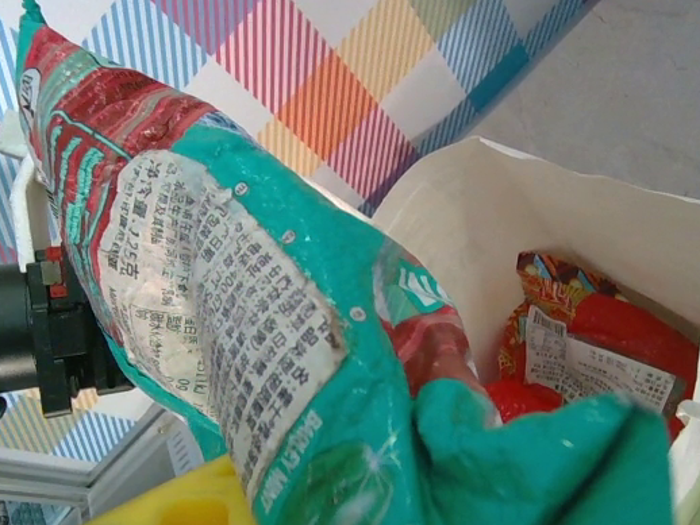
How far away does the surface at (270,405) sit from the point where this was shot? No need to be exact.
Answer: Roughly 6 cm from the viewpoint.
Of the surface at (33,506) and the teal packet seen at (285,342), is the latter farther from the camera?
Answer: No
